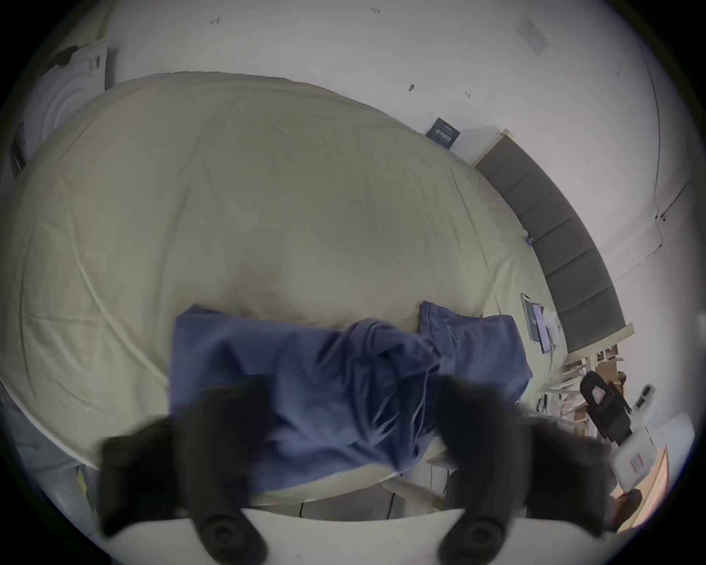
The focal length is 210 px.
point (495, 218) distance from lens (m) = 0.628
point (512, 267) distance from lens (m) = 0.520
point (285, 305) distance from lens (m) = 0.201
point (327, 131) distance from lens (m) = 0.404
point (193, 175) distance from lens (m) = 0.209
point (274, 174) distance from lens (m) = 0.271
